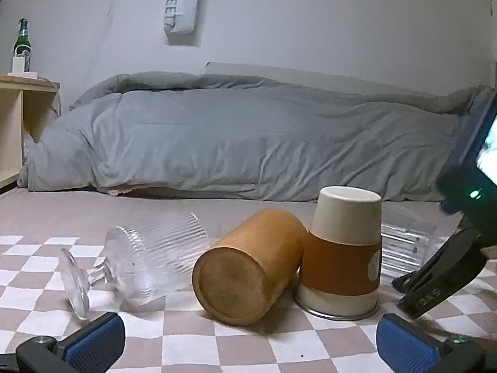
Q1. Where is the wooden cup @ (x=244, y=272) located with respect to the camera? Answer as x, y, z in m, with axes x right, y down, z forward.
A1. (-0.005, 0.034, 0.280)

